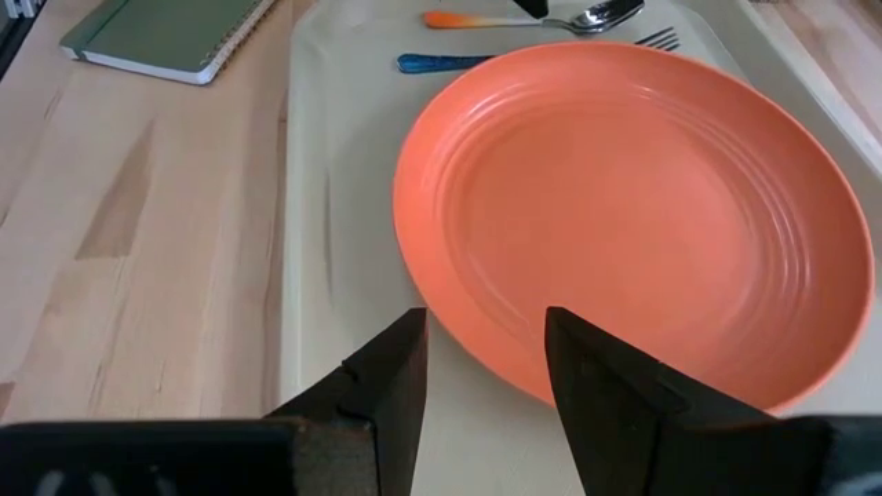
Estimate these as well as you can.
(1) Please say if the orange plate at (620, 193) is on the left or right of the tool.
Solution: right
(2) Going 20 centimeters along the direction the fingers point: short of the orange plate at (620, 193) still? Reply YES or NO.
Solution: NO
